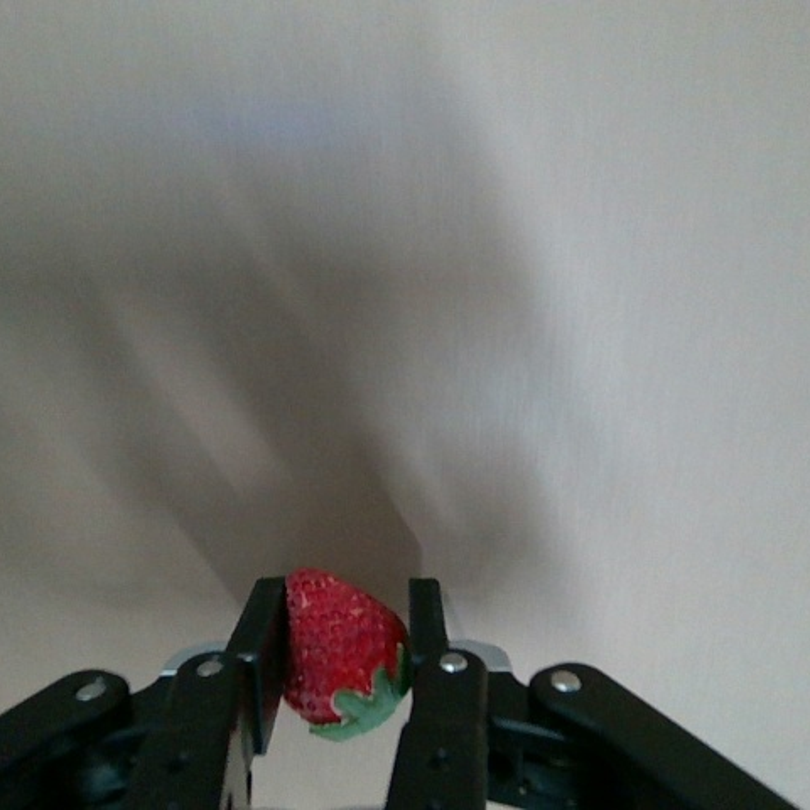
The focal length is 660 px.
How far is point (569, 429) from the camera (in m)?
0.150
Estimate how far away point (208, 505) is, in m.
0.153
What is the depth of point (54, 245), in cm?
14.2
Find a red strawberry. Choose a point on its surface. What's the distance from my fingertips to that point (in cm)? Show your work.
Where the fingertips would meet: pixel (349, 645), depth ≈ 16.4 cm
Red strawberry: pixel (348, 667), depth ≈ 13.1 cm
Ahead = object depth - fingertip depth = 13.1 - 16.4 = -3.3 cm
Right of the fingertips ≈ 0.2 cm
Down from the fingertips ≈ -0.8 cm
Total distance = √(ahead² + right² + down²) = √((-3.3)² + 0.2² + (-0.8)²) = 3.4 cm
